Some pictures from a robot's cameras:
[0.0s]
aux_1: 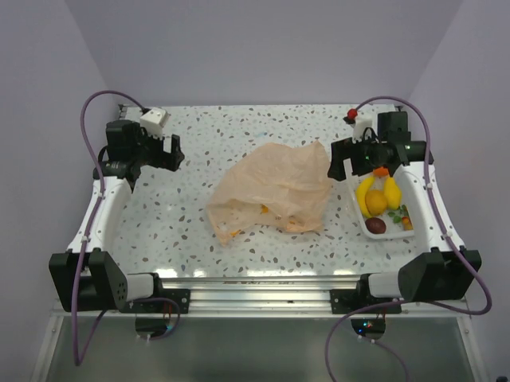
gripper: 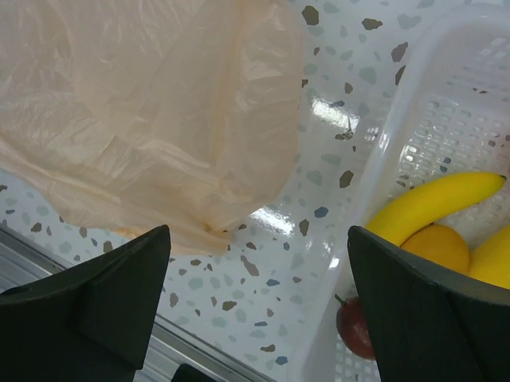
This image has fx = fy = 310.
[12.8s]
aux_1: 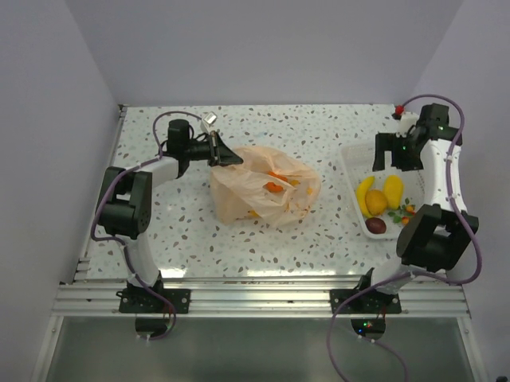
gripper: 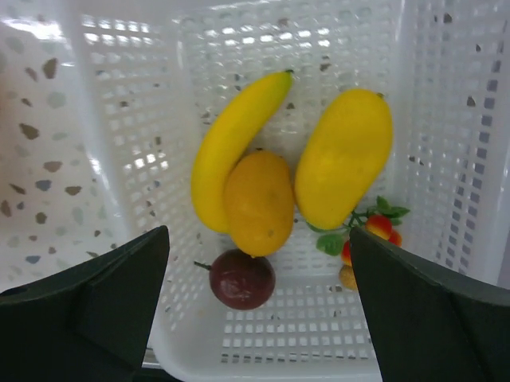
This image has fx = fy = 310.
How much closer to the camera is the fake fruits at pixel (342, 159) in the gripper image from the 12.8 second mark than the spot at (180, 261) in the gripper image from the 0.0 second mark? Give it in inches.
6.4 inches

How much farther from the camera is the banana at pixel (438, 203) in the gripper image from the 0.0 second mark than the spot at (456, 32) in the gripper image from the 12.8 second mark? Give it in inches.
3.2 inches

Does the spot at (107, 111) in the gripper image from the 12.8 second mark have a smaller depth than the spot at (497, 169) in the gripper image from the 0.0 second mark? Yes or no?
Yes

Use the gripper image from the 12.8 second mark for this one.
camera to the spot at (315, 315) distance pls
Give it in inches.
12.3 inches

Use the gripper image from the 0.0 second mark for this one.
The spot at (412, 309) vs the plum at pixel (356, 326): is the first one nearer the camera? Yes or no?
Yes

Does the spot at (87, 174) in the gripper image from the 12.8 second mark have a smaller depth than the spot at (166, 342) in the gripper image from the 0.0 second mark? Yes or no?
Yes

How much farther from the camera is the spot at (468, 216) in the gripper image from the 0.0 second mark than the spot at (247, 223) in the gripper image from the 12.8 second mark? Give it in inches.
2.6 inches

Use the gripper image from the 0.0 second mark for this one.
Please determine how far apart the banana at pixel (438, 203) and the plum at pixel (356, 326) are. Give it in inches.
5.6 inches

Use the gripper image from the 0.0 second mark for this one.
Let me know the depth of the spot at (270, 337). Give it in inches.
15.3 inches

